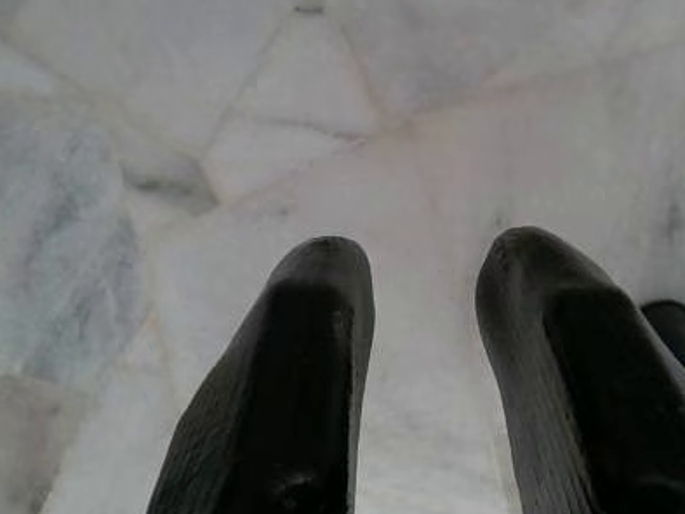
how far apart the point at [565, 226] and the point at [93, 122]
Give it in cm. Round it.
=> Looks like 55 centimeters.
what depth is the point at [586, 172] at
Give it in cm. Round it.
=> Its depth is about 66 centimeters.
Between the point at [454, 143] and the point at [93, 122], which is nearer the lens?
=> That's the point at [454, 143].
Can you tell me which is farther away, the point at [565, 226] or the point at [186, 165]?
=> Probably the point at [186, 165].
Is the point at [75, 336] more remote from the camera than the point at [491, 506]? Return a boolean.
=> True
